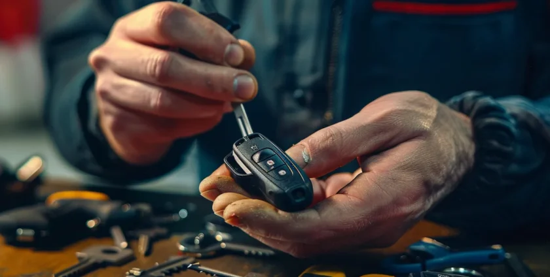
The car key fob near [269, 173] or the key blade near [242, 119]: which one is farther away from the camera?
The key blade
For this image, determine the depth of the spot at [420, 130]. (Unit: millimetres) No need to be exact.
About 583 mm
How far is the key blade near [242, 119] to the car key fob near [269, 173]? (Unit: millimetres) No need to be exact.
About 124 mm
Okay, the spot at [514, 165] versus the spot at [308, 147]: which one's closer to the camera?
The spot at [308, 147]
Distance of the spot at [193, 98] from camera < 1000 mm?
Yes
